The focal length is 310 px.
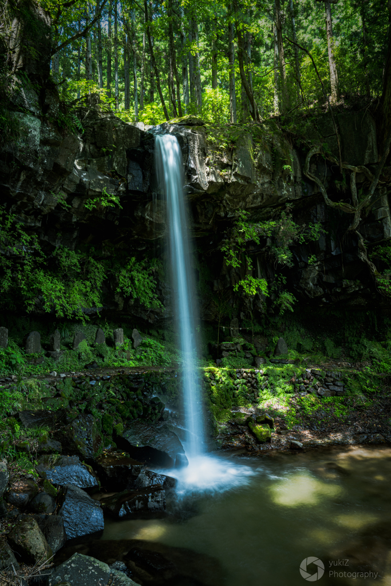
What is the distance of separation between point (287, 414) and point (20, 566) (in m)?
6.52

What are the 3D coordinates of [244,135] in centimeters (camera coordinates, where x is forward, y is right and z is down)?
(901, 142, -455)

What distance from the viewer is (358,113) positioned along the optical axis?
10.1 metres

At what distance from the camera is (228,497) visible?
532cm

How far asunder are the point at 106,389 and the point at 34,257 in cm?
431

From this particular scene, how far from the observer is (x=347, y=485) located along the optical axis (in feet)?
17.9

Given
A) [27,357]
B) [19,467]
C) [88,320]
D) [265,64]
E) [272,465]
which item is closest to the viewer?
[19,467]

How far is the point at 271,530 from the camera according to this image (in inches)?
169

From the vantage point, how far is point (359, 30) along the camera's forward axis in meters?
11.7

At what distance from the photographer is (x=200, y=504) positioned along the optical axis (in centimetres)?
508

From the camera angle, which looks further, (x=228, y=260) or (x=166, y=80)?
(x=166, y=80)

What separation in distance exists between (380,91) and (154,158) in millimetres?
7905

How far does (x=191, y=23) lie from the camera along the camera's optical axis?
38.0 ft

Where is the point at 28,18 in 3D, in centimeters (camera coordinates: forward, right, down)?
(668, -357, -590)

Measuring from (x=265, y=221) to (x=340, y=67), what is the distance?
6.66 metres

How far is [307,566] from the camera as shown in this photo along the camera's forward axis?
11.8 ft

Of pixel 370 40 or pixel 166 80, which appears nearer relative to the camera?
pixel 370 40

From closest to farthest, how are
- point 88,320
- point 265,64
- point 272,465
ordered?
point 272,465 < point 88,320 < point 265,64

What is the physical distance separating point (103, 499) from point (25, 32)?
9233 millimetres

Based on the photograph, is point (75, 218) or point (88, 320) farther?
point (88, 320)

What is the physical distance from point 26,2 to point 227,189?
6.07 m

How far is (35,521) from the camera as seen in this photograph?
3.57 meters

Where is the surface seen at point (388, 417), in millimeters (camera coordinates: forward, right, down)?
(7820, 4862, 3129)
